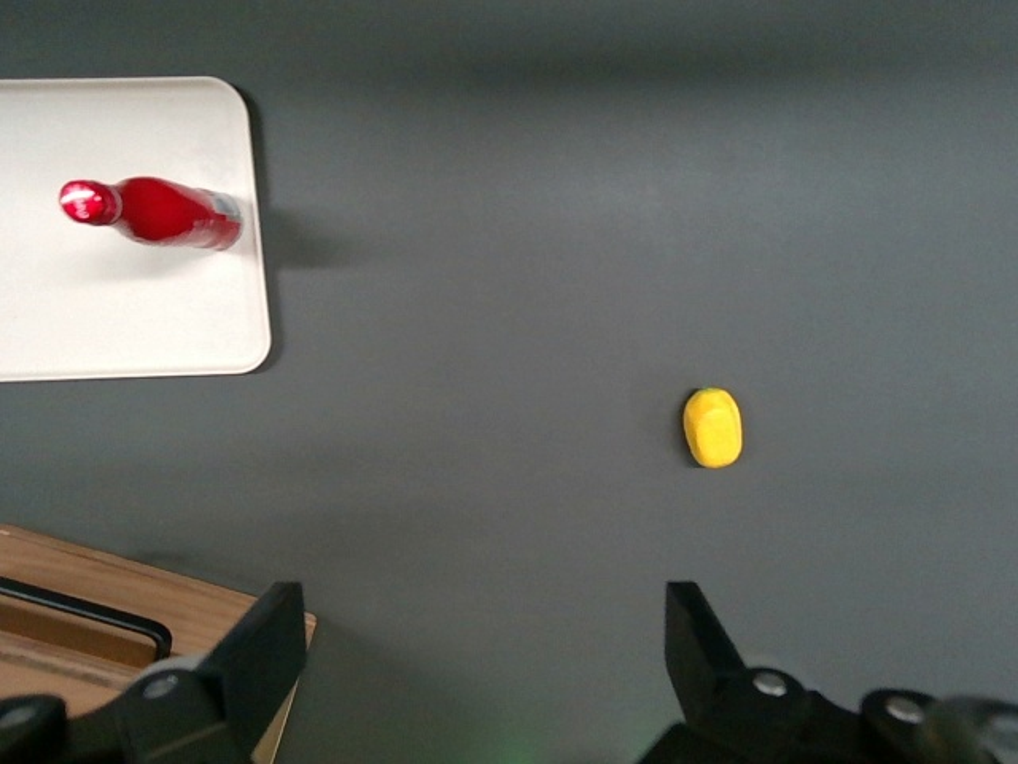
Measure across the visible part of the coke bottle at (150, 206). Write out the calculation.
Actual size ~ 4.7 cm
Edge pixels: (146, 243), (155, 178)
Size in pixels = sqrt((155 - 146)**2 + (243 - 178)**2) = 66 px
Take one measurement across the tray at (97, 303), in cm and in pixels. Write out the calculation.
Actual size ~ 27.0 cm
Edge pixels: (130, 79), (135, 375)
Size in pixels = sqrt((135 - 130)**2 + (375 - 79)**2) = 296 px
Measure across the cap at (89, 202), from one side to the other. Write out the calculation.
Actual size ~ 2.5 cm
Edge pixels: (87, 221), (93, 182)
Size in pixels = sqrt((93 - 87)**2 + (221 - 182)**2) = 39 px
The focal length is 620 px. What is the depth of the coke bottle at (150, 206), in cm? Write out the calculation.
Depth = focal length * actual size / size in pixels = 620 * 4.7 / 66 = 44.2 cm
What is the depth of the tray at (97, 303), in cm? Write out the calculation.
Depth = focal length * actual size / size in pixels = 620 * 27.0 / 296 = 56.6 cm
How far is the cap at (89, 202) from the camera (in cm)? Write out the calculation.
Depth = focal length * actual size / size in pixels = 620 * 2.5 / 39 = 39.7 cm
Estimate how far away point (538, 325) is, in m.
0.60
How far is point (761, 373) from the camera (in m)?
0.61
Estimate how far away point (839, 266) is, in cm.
59.8
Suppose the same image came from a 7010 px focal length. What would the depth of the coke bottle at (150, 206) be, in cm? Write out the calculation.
Depth = focal length * actual size / size in pixels = 7010 * 4.7 / 66 = 499.2 cm
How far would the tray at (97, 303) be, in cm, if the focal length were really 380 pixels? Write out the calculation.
Depth = focal length * actual size / size in pixels = 380 * 27.0 / 296 = 34.7 cm
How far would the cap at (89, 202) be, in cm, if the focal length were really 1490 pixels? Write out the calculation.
Depth = focal length * actual size / size in pixels = 1490 * 2.5 / 39 = 95.5 cm
